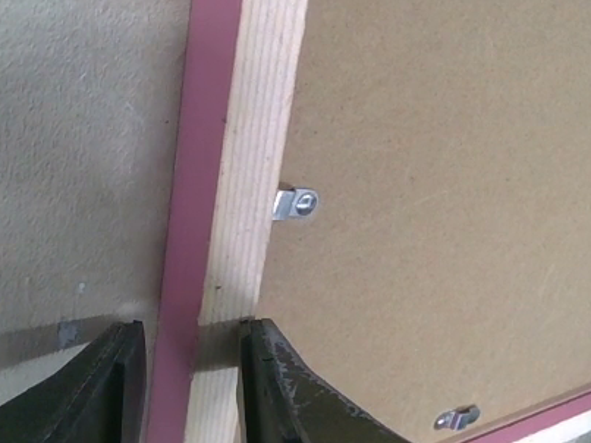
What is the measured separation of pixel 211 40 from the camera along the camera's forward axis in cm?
12.7

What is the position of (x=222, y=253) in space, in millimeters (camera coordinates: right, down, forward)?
(-17, 7, 139)

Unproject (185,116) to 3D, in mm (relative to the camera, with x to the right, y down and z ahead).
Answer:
(-24, -23, 135)

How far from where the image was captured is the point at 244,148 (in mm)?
133

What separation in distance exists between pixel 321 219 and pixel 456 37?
59 mm

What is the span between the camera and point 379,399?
21.9 cm

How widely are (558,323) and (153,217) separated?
19.6 cm

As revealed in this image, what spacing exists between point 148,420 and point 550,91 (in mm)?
153

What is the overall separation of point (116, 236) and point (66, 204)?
15 millimetres

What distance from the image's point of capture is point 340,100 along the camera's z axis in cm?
15.5

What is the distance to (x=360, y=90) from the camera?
0.518 ft

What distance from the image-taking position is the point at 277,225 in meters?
0.159

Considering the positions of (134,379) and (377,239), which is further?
(377,239)

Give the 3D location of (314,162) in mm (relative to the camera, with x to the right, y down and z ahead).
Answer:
(4, -15, 158)

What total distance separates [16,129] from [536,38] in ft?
0.477

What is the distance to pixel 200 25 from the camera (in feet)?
0.420

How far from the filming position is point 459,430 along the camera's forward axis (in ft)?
0.867

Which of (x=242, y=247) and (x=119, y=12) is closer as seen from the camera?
(x=119, y=12)

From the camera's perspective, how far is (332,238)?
17.2cm

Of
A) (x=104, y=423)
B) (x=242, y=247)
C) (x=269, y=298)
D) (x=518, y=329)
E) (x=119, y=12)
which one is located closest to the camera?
(x=104, y=423)

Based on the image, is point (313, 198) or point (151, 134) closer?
point (151, 134)

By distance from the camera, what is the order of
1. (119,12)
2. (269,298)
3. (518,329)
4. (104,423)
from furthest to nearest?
(518,329) → (269,298) → (119,12) → (104,423)
